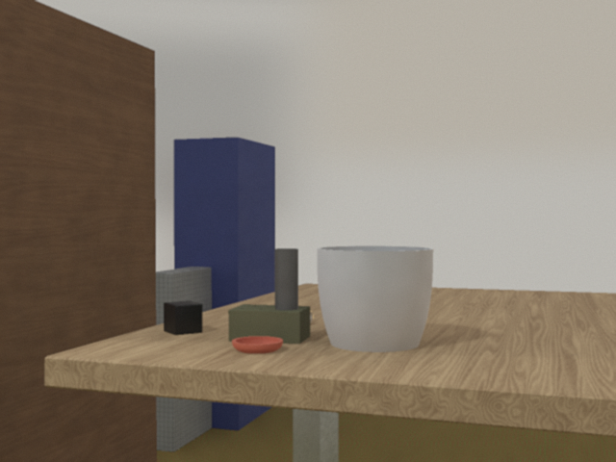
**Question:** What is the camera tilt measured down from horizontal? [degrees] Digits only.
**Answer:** 1

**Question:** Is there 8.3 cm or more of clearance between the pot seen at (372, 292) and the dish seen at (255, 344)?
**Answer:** nope

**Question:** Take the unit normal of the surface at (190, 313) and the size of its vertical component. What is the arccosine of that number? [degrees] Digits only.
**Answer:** 90

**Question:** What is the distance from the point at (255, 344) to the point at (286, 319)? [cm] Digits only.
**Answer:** 4.3

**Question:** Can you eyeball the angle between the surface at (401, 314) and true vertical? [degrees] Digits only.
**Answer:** 11

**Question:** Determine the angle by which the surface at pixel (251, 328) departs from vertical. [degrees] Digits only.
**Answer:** 0

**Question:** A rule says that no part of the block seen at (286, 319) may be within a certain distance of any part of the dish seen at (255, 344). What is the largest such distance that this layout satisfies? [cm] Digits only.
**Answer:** 1.8

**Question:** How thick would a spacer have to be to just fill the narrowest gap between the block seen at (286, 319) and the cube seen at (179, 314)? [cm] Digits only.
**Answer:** 4.7

